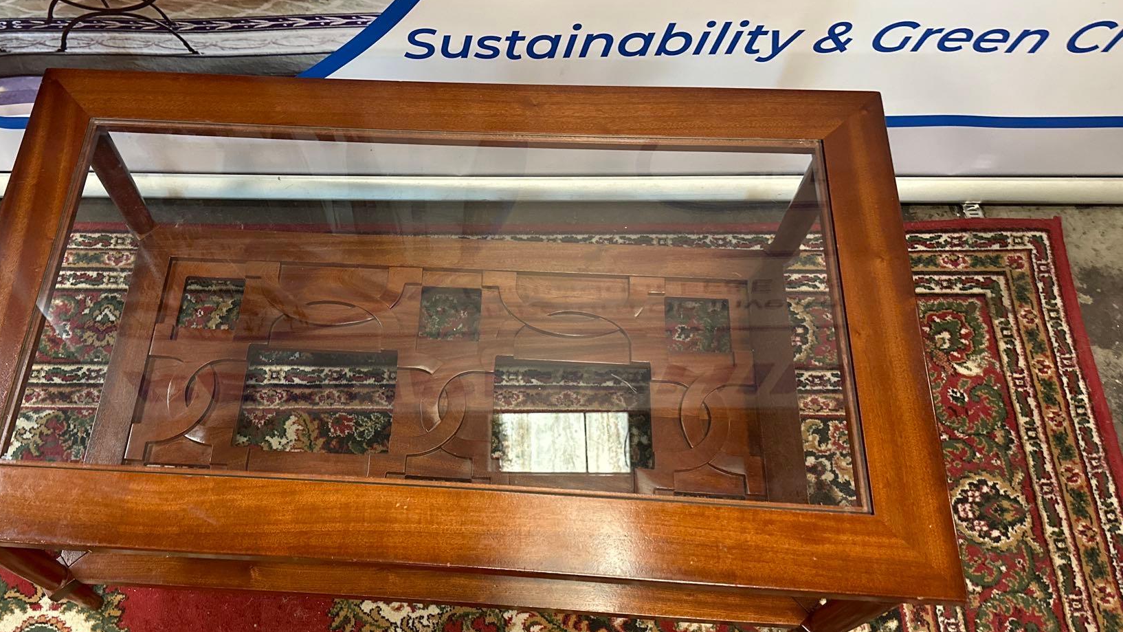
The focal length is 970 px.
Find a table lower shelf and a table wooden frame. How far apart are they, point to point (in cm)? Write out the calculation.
Table lower shelf: at (444, 589), depth ≈ 125.7 cm
Table wooden frame: at (415, 515), depth ≈ 98.5 cm
Offset across the image ≈ 15.3 cm
Depth offset = 125.7 - 98.5 = 27.2 cm
Total distance = sqrt(offset across the image^2 + depth offset^2) = sqrt(15.3^2 + 27.2^2) = 31.2 cm
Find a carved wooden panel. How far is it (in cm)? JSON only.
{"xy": [470, 365], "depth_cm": 121.8}
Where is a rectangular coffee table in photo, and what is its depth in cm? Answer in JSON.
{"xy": [448, 351], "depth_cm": 123.5}
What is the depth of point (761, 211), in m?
1.248
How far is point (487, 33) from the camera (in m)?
1.413
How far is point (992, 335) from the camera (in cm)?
160.1
